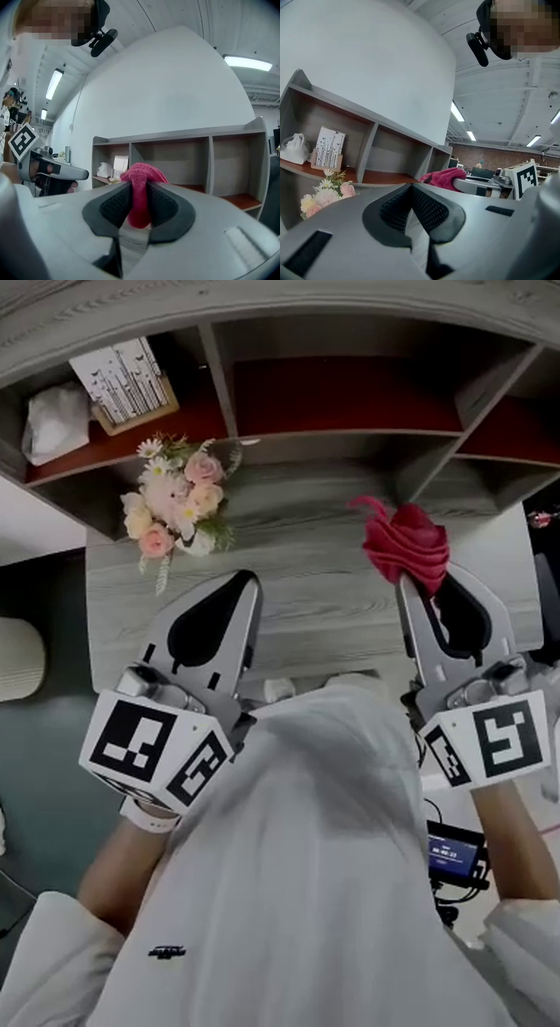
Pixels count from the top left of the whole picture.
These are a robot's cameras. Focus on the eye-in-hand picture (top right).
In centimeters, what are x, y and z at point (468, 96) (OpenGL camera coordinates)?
(136.0, 120.6, -205.3)

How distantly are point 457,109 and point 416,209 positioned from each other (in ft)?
7.864

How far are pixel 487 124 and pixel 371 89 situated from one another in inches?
162.50

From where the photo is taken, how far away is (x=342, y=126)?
10.26 inches

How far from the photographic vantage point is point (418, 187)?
0.091 m

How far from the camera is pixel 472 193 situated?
14.6 centimetres

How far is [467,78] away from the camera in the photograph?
4.948ft

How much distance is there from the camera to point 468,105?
2.441m

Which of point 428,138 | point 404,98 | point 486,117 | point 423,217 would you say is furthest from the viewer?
point 486,117

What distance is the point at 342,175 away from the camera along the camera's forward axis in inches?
6.92

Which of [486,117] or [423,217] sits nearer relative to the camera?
[423,217]

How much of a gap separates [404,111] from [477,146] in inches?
238.76

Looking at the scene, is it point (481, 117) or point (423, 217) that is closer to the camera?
point (423, 217)

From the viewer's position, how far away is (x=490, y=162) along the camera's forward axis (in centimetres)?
424.6

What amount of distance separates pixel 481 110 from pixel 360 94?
3226 mm

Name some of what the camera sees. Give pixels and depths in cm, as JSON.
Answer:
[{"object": "cloth", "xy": [441, 178], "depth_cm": 18.8}]

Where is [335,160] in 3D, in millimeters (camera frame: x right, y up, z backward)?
(-289, -71, -211)

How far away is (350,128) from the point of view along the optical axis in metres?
0.284
